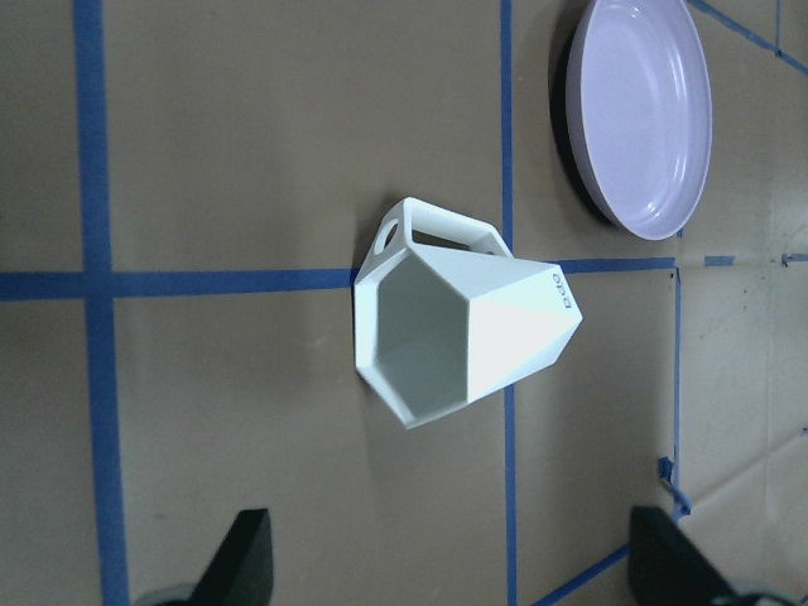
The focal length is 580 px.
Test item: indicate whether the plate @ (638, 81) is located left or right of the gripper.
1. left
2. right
2
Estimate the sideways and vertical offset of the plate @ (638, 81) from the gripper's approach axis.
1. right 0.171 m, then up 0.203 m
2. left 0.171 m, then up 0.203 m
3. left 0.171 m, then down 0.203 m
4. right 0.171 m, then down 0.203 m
1
